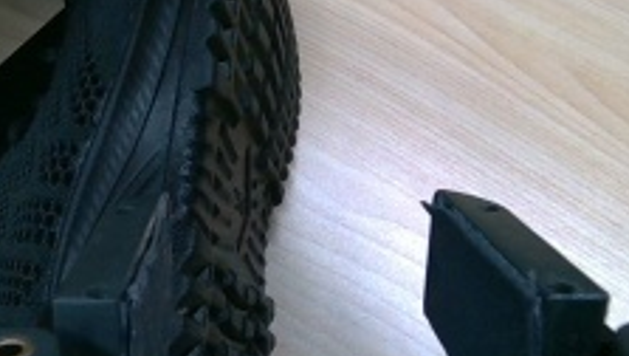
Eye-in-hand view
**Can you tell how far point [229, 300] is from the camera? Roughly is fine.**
About 7 in from the camera.

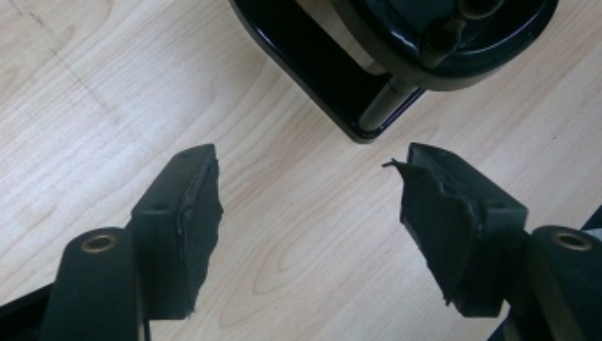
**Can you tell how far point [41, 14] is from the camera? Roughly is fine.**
About 10 in from the camera.

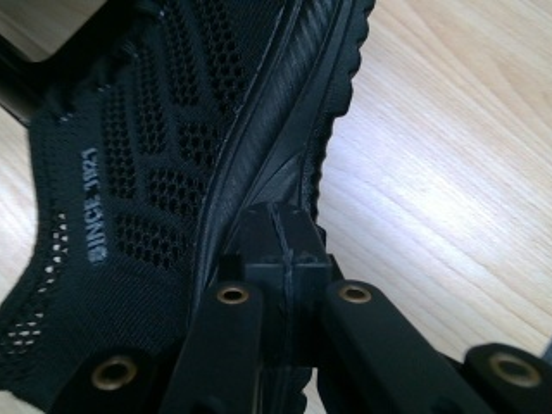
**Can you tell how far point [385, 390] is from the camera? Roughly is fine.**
About 2 in from the camera.

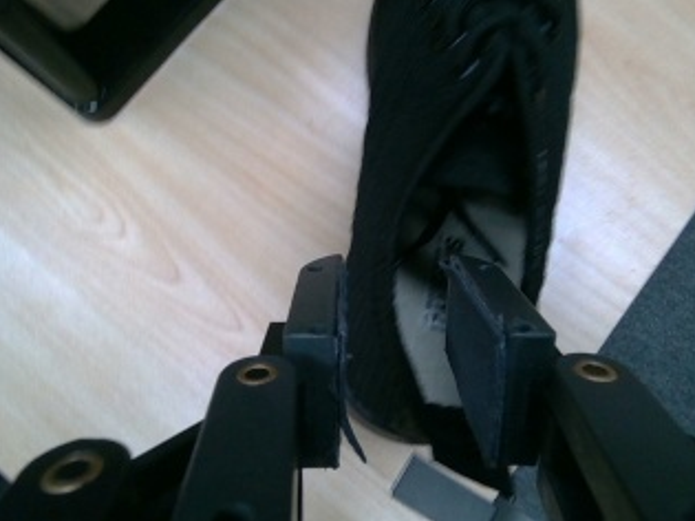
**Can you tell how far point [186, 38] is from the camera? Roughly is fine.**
About 10 in from the camera.

